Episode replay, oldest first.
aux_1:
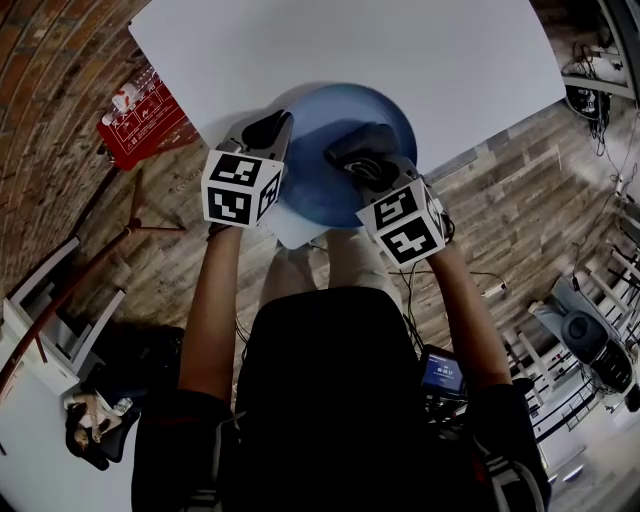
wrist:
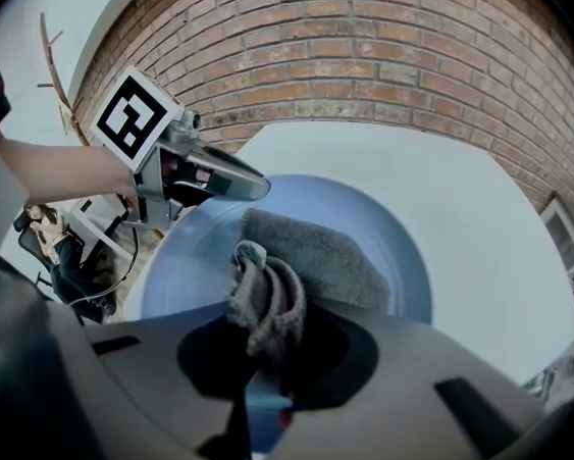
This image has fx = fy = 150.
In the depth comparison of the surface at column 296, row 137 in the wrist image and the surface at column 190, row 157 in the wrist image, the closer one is the surface at column 190, row 157 in the wrist image.
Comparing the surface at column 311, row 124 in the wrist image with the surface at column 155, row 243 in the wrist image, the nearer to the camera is the surface at column 311, row 124 in the wrist image.
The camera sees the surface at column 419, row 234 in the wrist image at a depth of 16.9 cm.
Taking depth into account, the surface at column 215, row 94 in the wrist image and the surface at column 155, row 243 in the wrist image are 154.4 cm apart.
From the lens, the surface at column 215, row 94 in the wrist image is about 39.8 cm away.
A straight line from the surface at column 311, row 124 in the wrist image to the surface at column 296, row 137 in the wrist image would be 10.1 cm long.
